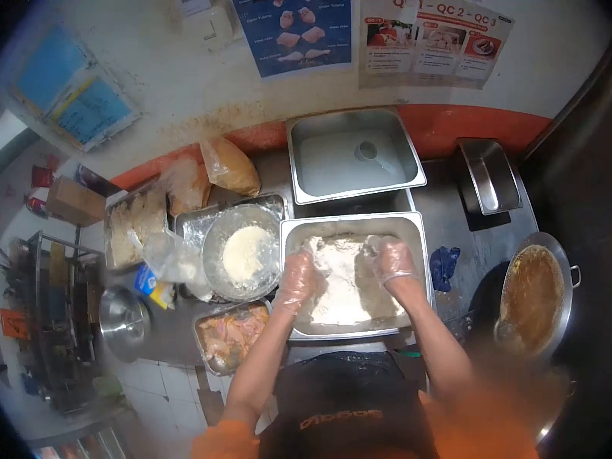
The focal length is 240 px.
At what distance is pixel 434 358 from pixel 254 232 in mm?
551

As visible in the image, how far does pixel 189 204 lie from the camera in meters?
0.666

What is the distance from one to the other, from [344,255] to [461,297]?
52.1 cm

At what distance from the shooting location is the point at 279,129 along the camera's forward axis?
2.130 feet

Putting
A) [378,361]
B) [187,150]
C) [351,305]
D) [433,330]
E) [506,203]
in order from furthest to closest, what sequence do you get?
[506,203], [187,150], [351,305], [378,361], [433,330]

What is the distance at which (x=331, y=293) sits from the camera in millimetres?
570

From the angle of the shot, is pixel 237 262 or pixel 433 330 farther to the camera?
pixel 237 262

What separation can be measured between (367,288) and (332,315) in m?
0.109

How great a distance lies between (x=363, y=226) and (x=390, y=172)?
0.180 meters

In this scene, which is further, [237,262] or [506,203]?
[506,203]

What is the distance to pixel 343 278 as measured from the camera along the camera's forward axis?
1.927ft

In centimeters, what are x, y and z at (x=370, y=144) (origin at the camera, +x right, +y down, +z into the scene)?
(17.9, -23.9, 61.3)

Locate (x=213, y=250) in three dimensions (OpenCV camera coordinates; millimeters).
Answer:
(-263, 58, 631)

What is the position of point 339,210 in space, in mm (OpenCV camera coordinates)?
(101, -60, 718)

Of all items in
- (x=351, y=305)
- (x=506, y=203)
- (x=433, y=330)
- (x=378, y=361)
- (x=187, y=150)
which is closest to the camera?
(x=433, y=330)

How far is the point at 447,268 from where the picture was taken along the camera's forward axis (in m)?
0.710

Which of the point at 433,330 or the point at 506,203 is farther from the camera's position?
the point at 506,203

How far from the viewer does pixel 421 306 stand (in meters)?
0.351

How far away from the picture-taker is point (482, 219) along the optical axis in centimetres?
76.5

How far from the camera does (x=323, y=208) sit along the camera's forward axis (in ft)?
2.376

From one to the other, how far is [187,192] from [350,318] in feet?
1.927

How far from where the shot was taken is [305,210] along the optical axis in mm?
729

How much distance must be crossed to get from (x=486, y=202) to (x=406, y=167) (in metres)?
0.557
